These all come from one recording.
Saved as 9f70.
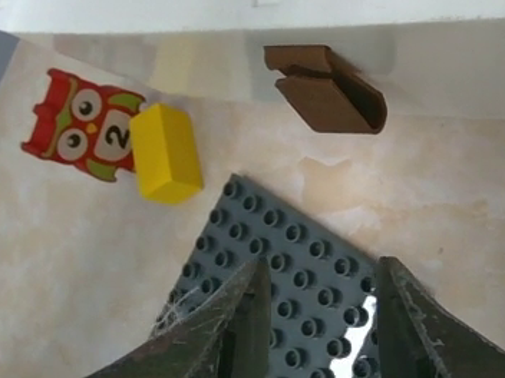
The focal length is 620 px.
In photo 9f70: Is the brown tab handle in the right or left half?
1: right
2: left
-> 1
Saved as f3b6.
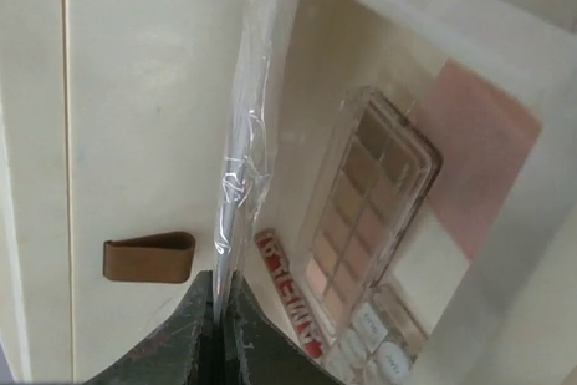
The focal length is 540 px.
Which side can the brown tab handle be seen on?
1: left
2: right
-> 1
